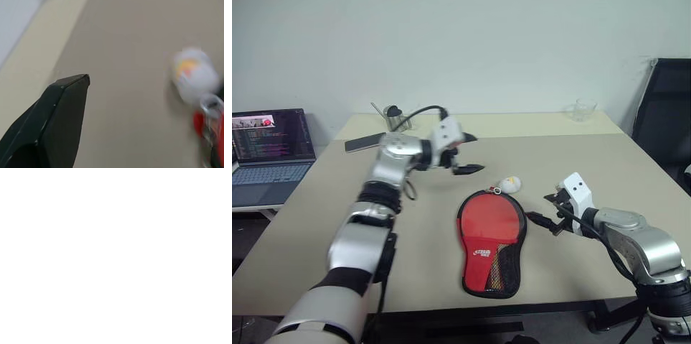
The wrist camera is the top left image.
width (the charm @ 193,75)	2 in.
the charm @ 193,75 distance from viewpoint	9 in.
